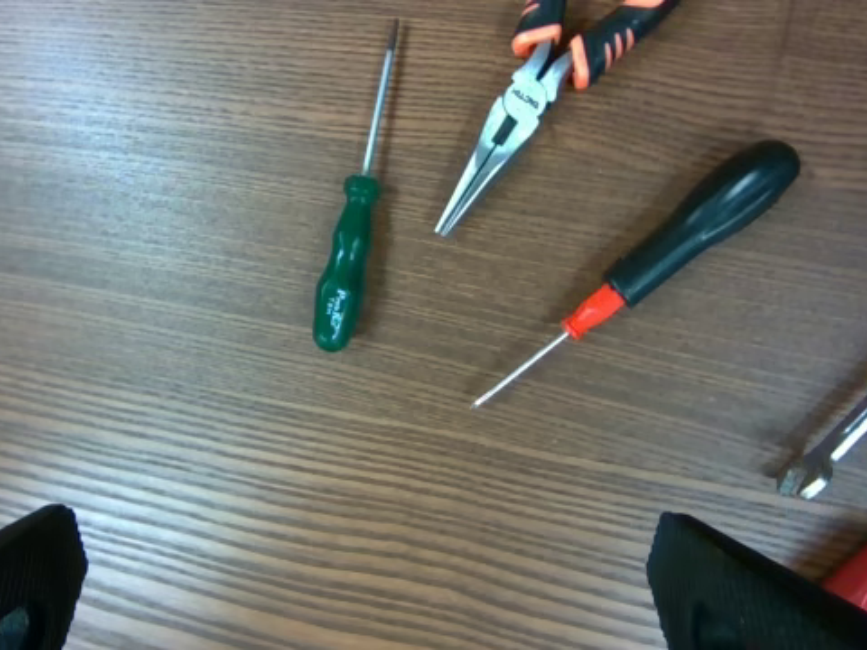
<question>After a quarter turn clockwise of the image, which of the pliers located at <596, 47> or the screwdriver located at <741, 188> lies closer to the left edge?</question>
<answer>the screwdriver</answer>
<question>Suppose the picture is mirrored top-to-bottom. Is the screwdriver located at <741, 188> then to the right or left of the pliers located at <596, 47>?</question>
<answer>right</answer>
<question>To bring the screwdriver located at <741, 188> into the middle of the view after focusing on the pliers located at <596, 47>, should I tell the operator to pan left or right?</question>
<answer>right</answer>
